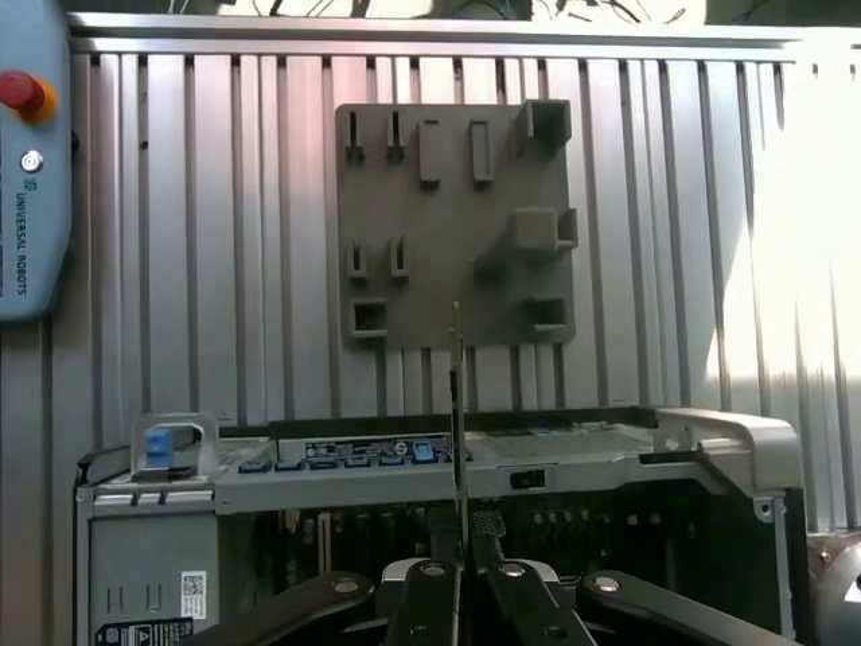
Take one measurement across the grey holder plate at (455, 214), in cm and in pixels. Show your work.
Physical size ≈ 20.2 cm
Edges: (338, 227), (574, 222)
Size in pixels = √((574 - 338)² + (227 - 222)²) = 236 px
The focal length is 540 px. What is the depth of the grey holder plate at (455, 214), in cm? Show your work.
Depth = focal length × physical size / size in pixels = 540 × 20.2 / 236 = 46.2 cm
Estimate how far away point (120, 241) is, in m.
0.454
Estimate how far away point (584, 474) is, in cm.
30.4
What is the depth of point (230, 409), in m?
0.452
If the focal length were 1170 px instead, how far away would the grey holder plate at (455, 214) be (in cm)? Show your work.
Depth = focal length × physical size / size in pixels = 1170 × 20.2 / 236 = 100.1 cm
